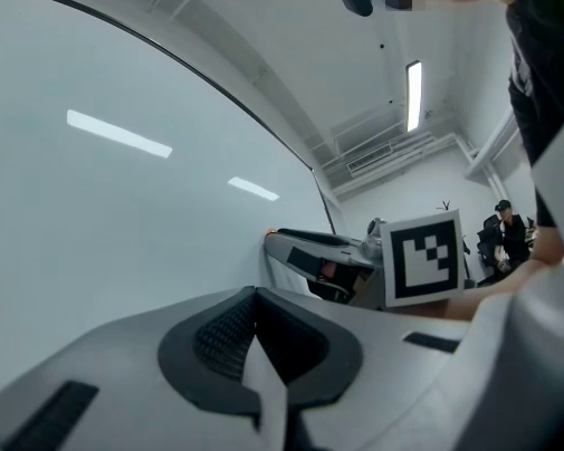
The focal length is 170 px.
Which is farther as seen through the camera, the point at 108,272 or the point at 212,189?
the point at 212,189

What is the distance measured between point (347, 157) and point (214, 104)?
366.3cm

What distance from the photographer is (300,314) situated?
78mm

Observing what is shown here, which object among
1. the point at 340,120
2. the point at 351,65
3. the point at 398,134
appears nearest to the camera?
the point at 351,65

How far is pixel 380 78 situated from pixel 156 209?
3175 millimetres

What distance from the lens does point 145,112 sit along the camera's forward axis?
0.12 meters

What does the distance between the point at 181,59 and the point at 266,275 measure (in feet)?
1.28

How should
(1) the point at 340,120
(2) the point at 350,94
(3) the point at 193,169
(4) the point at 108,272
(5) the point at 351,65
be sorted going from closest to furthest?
1. (4) the point at 108,272
2. (3) the point at 193,169
3. (5) the point at 351,65
4. (2) the point at 350,94
5. (1) the point at 340,120

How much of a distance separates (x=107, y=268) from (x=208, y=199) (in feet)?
0.37

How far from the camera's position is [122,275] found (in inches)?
3.07

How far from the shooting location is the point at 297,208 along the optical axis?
366 mm

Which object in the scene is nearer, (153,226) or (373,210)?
(153,226)

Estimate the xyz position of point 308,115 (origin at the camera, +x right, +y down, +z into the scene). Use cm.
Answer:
(45.6, -165.3, 225.5)

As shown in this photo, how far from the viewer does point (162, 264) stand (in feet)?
0.34

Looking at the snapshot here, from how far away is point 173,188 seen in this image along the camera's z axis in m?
0.13

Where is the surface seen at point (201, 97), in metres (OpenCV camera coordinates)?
(-0.122, -0.203, 0.201)

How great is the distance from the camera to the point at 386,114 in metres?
2.50

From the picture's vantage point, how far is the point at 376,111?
7.930 feet

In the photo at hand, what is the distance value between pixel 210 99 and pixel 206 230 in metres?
0.23

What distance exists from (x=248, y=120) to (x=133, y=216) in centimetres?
31.9

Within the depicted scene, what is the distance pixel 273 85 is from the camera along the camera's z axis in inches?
69.56

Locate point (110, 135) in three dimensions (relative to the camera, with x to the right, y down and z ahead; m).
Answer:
(-0.139, -0.071, 0.082)

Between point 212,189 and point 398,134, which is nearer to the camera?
point 212,189
